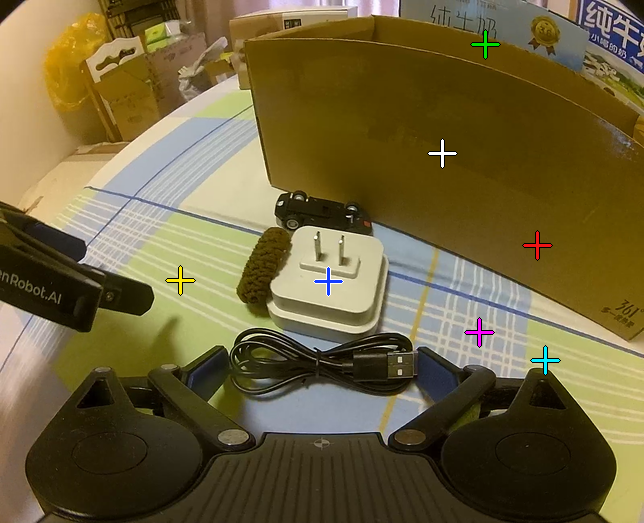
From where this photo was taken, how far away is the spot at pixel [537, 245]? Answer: 14.5cm
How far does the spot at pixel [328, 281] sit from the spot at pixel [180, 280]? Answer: 10.7cm
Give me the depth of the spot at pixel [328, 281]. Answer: 15.4cm
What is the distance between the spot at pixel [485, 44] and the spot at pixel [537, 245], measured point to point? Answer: 23.3cm
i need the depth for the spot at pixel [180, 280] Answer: 19.1cm
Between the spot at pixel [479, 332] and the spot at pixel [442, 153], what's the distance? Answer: 10.4cm
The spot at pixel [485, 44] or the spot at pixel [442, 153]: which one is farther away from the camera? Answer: The spot at pixel [485, 44]
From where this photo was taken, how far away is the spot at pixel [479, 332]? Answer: 15.9cm
